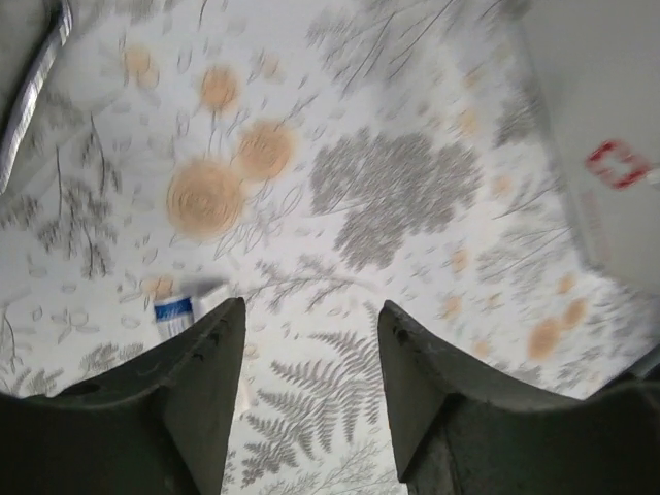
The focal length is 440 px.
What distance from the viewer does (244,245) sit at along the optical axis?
9.65 inches

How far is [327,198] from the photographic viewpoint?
0.860ft

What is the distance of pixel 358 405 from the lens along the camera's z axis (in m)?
0.316

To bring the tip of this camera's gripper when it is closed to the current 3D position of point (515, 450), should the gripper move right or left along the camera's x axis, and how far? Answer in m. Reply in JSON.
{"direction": "right", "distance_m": 0.028}

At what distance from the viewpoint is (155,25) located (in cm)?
19.8

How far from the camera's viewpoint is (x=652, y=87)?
0.827 ft

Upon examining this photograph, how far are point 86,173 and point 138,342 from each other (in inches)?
3.56

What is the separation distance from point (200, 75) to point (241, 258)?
0.096 m

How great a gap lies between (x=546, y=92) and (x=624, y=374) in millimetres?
354

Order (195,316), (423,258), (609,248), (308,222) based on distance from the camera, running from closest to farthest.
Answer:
(195,316) → (308,222) → (423,258) → (609,248)

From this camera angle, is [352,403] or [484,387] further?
[352,403]

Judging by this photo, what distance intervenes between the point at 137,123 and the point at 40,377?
5.26 inches

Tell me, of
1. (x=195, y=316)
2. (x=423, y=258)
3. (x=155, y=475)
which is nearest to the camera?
(x=155, y=475)

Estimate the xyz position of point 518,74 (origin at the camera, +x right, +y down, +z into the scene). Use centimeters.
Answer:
(12.9, -11.8, 30.7)

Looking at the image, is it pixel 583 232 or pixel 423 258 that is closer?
pixel 423 258

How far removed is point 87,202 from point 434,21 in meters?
0.219

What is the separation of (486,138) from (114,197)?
0.783 feet

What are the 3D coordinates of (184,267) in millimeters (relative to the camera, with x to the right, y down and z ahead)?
(-77, 11, 232)

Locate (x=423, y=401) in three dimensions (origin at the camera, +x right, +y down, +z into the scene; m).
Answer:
(0.017, 0.029, 0.083)

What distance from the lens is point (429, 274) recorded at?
31.6 cm

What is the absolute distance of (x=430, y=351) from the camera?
98mm

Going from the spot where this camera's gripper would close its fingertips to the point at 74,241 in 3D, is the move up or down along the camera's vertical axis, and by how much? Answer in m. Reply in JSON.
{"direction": "up", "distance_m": 0.023}

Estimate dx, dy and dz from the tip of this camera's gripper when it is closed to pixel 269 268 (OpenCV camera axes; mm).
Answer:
(-28, -8, 107)

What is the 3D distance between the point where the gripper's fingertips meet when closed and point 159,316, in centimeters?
11.8

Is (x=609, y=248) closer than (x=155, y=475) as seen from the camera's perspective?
No

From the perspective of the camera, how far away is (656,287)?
35.2cm

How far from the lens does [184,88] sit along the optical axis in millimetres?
210
